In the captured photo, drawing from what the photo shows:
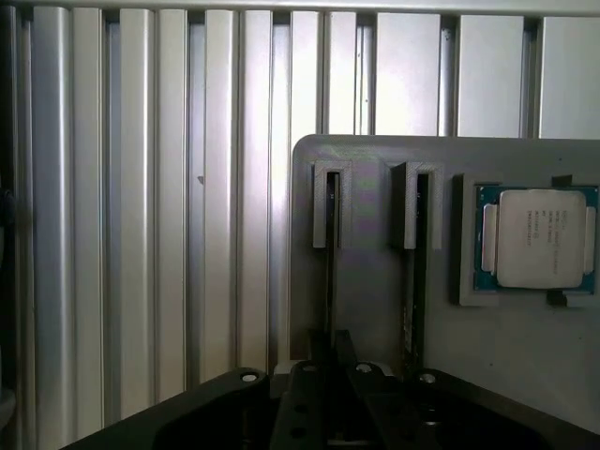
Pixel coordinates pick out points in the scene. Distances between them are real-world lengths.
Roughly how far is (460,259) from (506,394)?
0.232ft

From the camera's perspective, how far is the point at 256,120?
17.5 cm

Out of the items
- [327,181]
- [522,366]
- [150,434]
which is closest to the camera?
[150,434]

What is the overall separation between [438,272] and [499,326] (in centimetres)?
3.9

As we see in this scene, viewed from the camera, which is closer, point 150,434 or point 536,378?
point 150,434

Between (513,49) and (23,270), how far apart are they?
0.256 meters

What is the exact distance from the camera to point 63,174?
174 mm

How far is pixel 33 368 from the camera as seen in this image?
17.7 cm

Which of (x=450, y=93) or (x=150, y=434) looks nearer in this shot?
(x=150, y=434)

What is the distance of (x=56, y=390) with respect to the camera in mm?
177

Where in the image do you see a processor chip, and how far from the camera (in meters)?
[534,239], 0.154 meters

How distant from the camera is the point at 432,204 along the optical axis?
143 millimetres

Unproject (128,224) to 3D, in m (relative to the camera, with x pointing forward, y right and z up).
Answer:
(0.175, -0.081, 0.002)

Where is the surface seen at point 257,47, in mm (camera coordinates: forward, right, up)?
(174, -20, 86)

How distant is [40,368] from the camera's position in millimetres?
177

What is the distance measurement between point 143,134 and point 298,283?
0.333 feet

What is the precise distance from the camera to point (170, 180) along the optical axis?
176 mm

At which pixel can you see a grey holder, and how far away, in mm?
(375,310), 168 mm

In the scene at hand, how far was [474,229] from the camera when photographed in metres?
0.158

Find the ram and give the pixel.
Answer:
[330,263]
